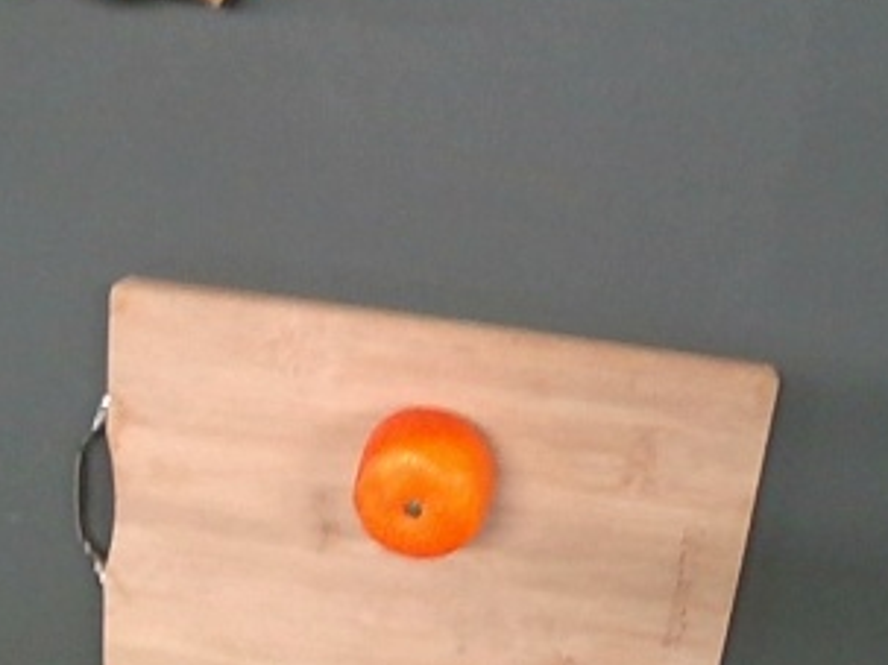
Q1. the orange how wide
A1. 6.4 centimetres.

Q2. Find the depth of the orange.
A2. 51.9 centimetres.

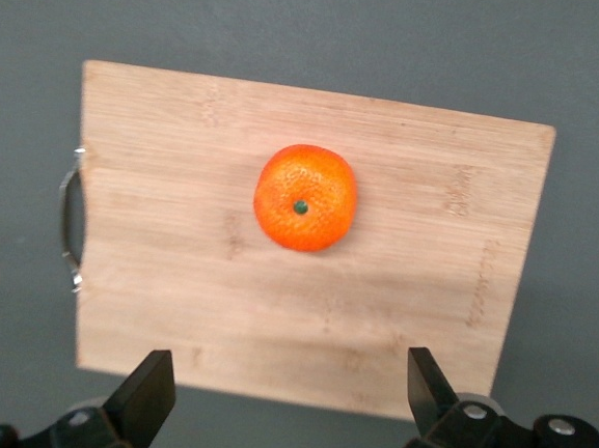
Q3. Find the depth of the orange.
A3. 23.5 centimetres.

